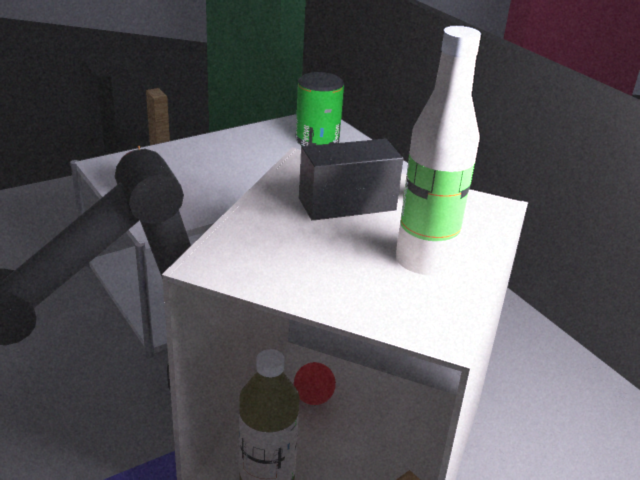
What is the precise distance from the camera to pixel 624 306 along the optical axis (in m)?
1.073

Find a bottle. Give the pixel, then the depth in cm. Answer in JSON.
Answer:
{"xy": [268, 422], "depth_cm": 81.3}

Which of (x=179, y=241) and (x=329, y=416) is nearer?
(x=179, y=241)

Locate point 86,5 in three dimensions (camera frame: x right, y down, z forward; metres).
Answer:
(-1.305, -1.310, 4.198)

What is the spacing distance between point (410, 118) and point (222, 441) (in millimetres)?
716

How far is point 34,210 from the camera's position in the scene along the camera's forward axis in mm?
1397

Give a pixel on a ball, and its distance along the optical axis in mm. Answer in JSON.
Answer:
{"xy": [315, 383], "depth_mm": 981}

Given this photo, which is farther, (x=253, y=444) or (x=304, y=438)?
(x=304, y=438)

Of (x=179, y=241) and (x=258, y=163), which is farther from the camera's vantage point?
(x=258, y=163)

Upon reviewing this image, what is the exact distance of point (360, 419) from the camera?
3.274 ft

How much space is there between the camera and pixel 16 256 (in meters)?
1.273

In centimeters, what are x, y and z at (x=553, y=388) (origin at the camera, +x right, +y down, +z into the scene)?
(33.6, 21.3, 108.0)

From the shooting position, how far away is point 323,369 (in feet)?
3.264

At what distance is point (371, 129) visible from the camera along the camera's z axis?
1515 mm

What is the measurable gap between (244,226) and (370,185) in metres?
0.141

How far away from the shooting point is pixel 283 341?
3.600 ft

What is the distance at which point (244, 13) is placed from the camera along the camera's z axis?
8.390ft

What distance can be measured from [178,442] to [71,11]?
12.880ft

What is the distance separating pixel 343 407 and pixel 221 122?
2.110 metres
